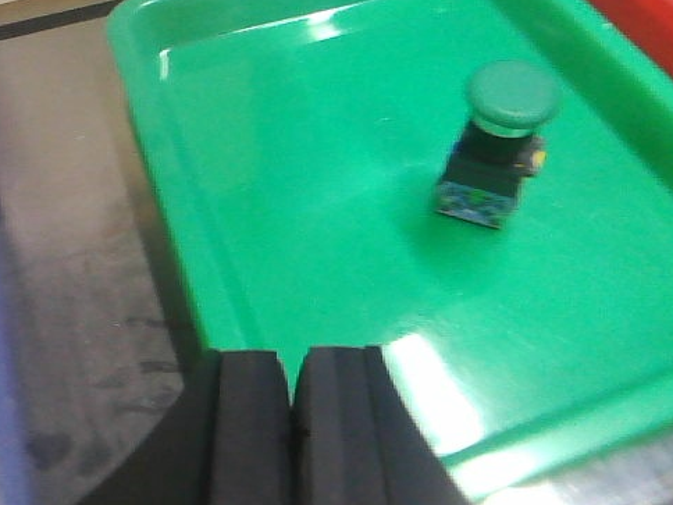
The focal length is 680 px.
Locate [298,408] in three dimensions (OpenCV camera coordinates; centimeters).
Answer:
(-0.6, 2.2, 9.9)

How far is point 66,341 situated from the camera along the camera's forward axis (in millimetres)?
292

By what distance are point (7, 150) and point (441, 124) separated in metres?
0.23

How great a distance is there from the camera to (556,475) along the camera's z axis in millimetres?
251

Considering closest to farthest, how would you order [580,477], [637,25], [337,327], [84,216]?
[580,477], [337,327], [84,216], [637,25]

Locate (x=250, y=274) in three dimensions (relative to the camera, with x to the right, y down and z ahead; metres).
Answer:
(-0.039, 0.010, 0.310)

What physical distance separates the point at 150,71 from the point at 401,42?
0.15m

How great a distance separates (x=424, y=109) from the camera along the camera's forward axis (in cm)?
37.8

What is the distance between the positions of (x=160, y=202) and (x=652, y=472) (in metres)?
0.22

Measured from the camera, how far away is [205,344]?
0.27 metres

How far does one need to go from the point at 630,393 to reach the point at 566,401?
0.03 m

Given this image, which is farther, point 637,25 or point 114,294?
point 637,25

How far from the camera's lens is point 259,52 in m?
0.40

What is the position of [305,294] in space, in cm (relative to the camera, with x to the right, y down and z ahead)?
(-1.4, 1.8, 30.5)

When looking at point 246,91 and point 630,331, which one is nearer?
point 630,331

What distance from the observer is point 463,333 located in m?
0.30

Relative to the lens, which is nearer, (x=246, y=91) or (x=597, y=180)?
(x=597, y=180)

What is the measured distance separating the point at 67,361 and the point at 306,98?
189mm

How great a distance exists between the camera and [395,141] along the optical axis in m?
0.36

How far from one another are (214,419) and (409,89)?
321 mm

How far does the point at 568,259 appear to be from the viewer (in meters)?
0.32

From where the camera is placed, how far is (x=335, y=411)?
95mm

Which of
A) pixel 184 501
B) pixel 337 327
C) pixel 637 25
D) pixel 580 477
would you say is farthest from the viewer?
pixel 637 25
